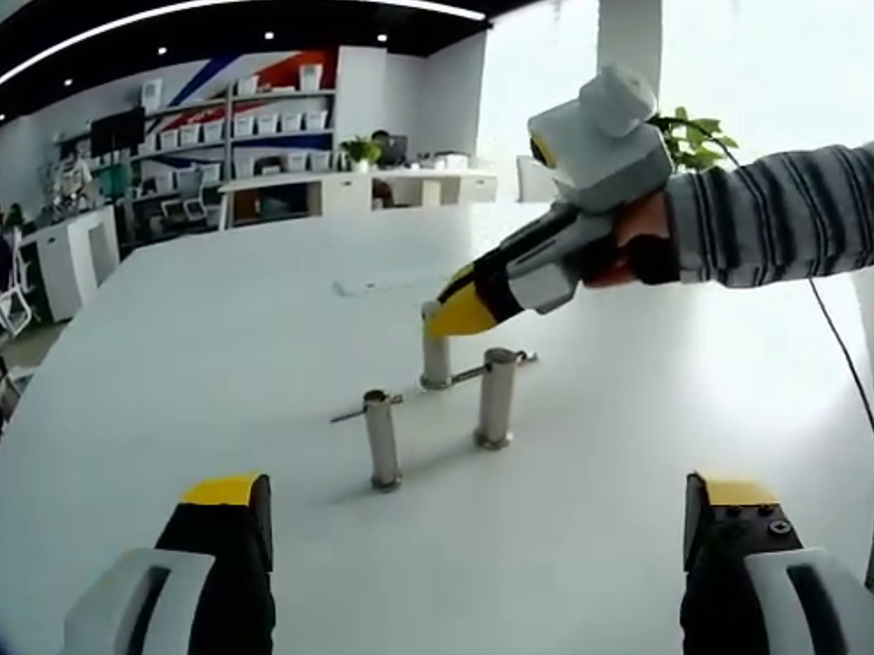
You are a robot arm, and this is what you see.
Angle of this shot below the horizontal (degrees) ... 27 deg
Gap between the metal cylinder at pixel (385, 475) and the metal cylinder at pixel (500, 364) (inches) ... 2.2 inches
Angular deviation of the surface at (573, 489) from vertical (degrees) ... 90 deg
